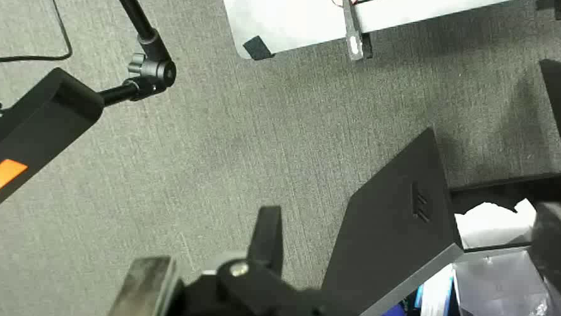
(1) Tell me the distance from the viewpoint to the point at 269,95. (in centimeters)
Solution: I'd estimate 148.7 cm.
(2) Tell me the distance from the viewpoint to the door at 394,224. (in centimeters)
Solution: I'd estimate 88.9 cm.
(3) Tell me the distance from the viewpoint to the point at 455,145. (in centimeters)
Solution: I'd estimate 135.7 cm.
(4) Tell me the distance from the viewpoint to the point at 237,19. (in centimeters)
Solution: I'd estimate 64.1 cm.
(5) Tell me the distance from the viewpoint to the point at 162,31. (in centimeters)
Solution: I'd estimate 152.5 cm.
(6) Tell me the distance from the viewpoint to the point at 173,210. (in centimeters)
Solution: I'd estimate 171.2 cm.
